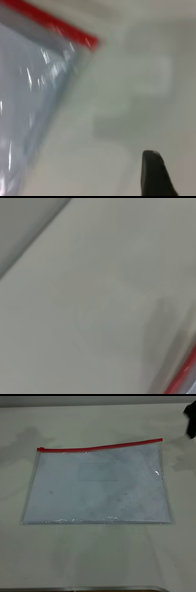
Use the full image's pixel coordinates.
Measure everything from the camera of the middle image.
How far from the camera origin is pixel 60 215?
0.587 m

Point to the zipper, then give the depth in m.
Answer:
(176, 391), 0.481 m

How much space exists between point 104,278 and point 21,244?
11.0 centimetres

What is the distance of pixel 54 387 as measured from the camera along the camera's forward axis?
18.43 inches

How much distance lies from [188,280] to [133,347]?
12.0cm

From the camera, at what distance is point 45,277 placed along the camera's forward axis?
1.764ft

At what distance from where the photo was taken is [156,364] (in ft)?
1.625

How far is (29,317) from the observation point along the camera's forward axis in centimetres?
50.8

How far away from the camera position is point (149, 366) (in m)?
0.493

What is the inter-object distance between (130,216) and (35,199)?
0.127 m

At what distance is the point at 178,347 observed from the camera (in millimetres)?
509

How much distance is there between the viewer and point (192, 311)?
0.536 m

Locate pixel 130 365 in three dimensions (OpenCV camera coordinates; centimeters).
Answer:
(3.5, 7.7, 49.0)

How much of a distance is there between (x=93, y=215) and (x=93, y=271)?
8.7 centimetres

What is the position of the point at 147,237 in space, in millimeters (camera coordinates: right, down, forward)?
(64, -76, 586)
